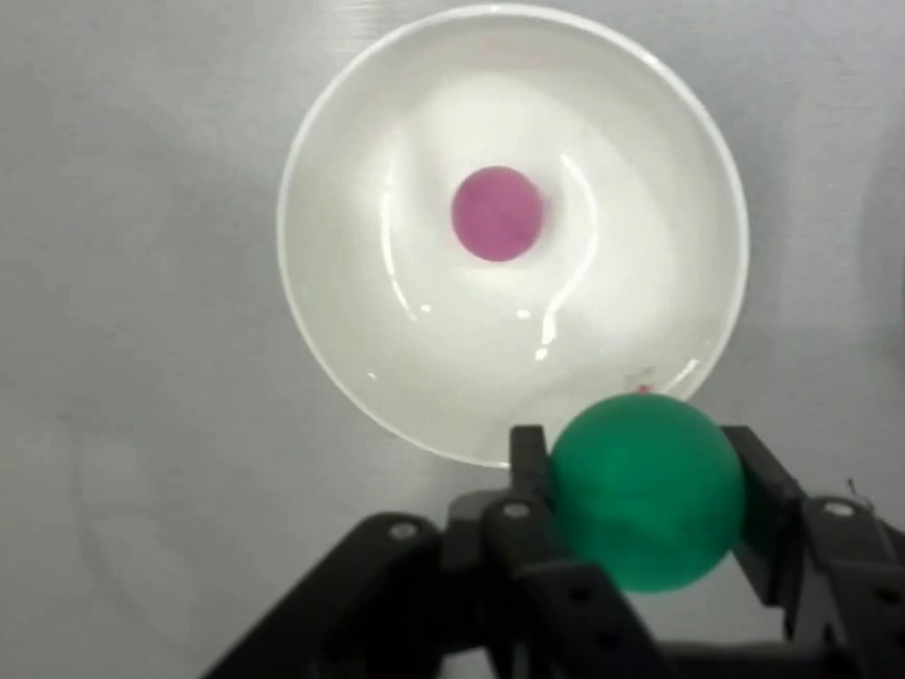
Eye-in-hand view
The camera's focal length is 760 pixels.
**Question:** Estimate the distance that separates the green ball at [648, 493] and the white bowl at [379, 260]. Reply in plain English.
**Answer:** Around 22.5 centimeters, point to point.

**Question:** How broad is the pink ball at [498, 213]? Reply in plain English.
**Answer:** Roughly 3.9 centimeters.

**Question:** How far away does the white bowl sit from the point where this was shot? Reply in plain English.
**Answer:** Maybe 33.9 centimeters.

